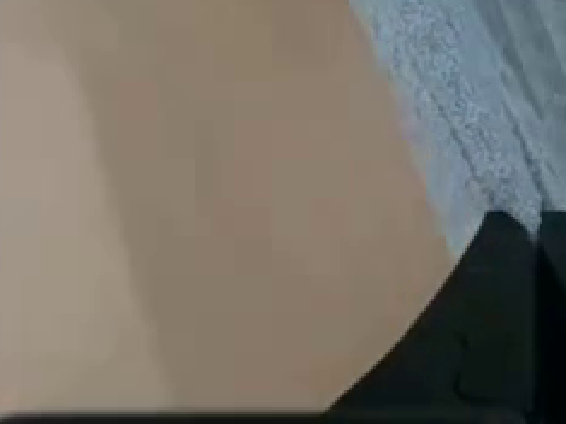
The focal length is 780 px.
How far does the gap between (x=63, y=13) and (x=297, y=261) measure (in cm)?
8.0

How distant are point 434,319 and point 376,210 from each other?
0.087m

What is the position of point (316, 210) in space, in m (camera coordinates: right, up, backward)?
(0.007, 0.000, -0.166)

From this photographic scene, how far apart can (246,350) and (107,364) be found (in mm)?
32

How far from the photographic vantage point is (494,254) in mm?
88

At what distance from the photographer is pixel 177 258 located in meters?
0.177

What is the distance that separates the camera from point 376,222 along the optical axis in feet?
0.529

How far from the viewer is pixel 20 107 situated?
0.194m

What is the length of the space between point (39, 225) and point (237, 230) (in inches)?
1.83

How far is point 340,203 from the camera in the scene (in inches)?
6.46

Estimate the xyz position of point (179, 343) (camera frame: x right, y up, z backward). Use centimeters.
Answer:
(-2.0, -2.7, -17.6)

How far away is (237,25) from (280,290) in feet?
0.188

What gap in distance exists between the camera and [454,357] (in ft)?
0.219

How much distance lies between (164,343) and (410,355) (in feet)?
0.379

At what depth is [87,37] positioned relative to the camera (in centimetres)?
18.8

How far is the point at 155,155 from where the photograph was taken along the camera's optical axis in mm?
180

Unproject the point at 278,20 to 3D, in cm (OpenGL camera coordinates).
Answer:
(-0.1, 4.1, -17.1)

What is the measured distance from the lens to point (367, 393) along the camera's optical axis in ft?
0.207
